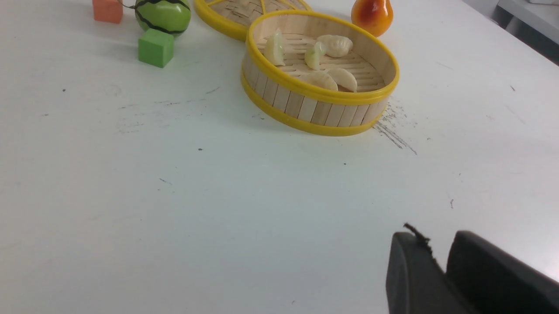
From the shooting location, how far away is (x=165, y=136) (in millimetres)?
464

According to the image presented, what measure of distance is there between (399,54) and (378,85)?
0.274 metres

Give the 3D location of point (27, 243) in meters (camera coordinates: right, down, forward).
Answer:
(-0.213, 0.068, 0.331)

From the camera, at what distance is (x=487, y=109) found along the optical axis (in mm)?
727

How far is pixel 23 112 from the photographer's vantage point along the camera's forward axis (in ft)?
1.429

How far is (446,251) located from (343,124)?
200mm

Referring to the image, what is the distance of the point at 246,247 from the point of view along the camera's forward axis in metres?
0.381

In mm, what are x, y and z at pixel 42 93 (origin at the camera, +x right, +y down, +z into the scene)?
(-281, -80, 465)

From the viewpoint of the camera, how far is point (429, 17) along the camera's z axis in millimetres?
1025

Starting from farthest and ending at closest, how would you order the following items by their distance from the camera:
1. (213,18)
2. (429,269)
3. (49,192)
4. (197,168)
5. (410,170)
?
(213,18)
(410,170)
(197,168)
(49,192)
(429,269)

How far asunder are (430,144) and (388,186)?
143mm

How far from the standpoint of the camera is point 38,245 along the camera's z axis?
13.09 inches

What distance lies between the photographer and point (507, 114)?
2.399ft

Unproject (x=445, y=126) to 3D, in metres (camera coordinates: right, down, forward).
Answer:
(0.267, -0.058, 0.647)

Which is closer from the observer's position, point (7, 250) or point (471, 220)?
point (7, 250)

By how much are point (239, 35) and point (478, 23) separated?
76.1 centimetres

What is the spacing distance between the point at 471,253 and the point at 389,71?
51.6cm

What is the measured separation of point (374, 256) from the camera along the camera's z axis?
0.414 metres

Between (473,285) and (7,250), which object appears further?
(7,250)

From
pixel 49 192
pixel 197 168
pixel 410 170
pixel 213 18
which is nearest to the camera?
pixel 49 192

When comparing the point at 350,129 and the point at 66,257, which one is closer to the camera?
the point at 66,257

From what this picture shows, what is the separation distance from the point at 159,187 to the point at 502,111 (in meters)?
0.638

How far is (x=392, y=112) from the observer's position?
63.9cm
